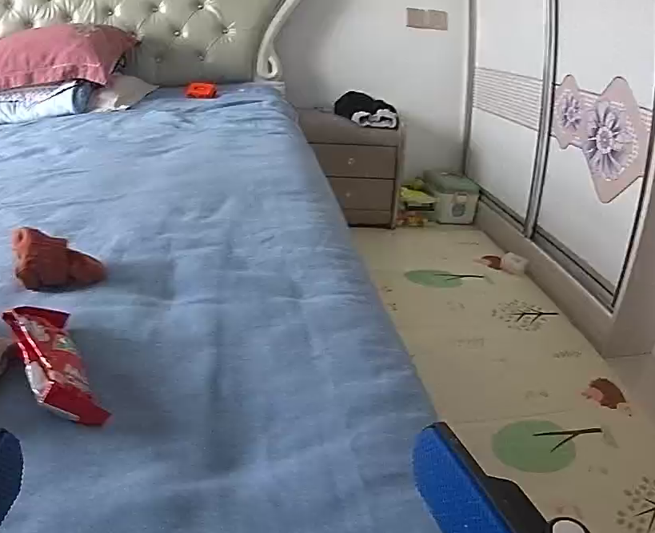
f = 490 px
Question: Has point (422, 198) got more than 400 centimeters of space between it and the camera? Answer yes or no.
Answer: No

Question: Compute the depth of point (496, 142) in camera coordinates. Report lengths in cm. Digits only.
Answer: 196.2

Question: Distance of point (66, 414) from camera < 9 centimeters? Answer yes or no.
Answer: No

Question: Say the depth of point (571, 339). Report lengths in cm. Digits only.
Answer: 132.5

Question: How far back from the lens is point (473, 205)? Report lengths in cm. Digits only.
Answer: 209.7

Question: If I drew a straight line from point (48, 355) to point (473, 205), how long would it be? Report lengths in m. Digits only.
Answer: 2.052

